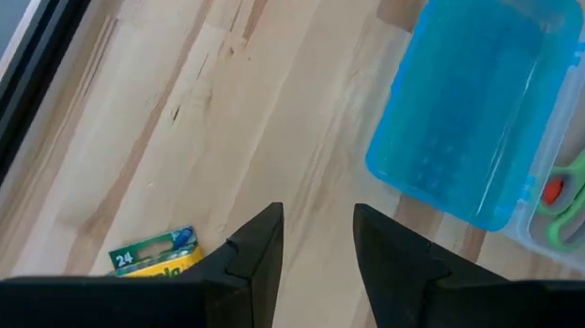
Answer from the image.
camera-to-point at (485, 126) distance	10.9 inches
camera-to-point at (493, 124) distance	10.9 inches
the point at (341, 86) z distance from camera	10.7 inches
